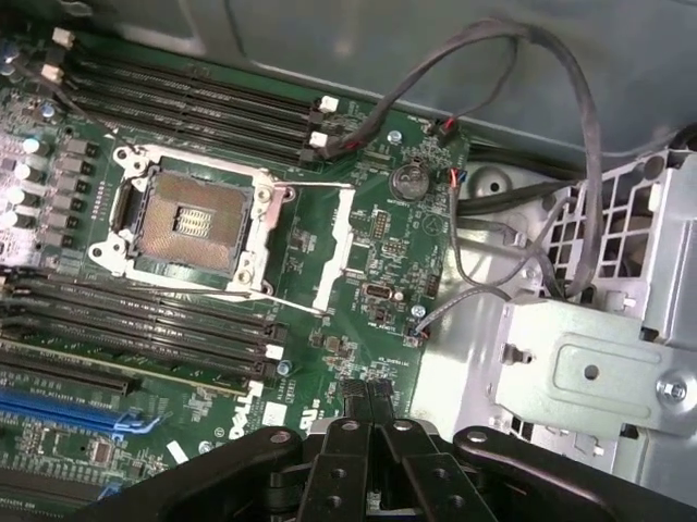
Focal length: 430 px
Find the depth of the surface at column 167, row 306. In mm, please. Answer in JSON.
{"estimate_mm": 235}
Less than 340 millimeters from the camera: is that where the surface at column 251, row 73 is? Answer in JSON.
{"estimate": true}
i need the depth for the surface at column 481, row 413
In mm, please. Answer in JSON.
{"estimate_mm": 263}
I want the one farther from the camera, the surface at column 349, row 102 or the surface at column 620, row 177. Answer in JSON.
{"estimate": "surface at column 349, row 102"}
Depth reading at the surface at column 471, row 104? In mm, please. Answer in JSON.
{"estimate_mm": 230}
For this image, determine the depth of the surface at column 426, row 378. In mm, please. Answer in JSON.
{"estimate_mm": 261}
